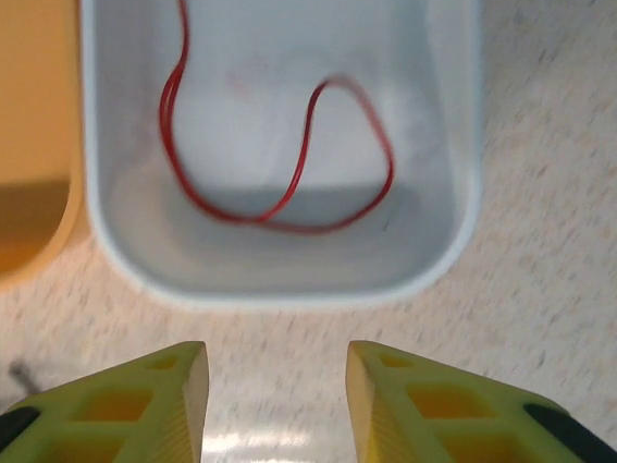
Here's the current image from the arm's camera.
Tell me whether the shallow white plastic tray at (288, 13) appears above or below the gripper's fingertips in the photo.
above
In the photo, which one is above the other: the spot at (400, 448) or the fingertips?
the fingertips
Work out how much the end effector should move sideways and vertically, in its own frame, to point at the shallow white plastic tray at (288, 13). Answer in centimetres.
0.8 centimetres to the right and 6.4 centimetres up
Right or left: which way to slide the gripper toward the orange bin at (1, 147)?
left
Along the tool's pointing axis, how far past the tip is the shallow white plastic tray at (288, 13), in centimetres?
approximately 19.0 centimetres
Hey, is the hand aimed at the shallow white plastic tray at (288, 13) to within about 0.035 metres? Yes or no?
no
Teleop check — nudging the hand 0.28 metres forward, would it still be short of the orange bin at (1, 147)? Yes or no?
no
